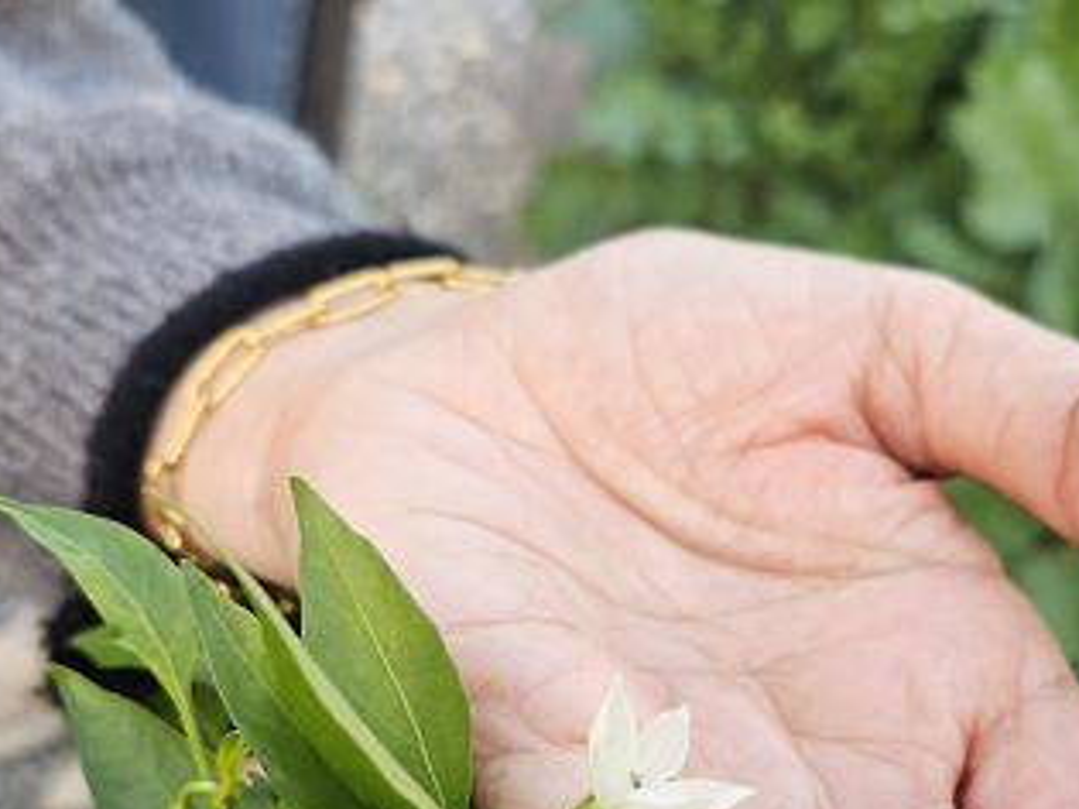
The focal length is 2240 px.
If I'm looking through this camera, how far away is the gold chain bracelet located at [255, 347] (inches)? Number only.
14.3
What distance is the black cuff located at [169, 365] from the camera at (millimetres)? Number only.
366
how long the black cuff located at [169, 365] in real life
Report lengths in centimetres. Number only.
8.3
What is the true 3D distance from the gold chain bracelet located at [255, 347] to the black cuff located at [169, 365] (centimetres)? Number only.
1.5
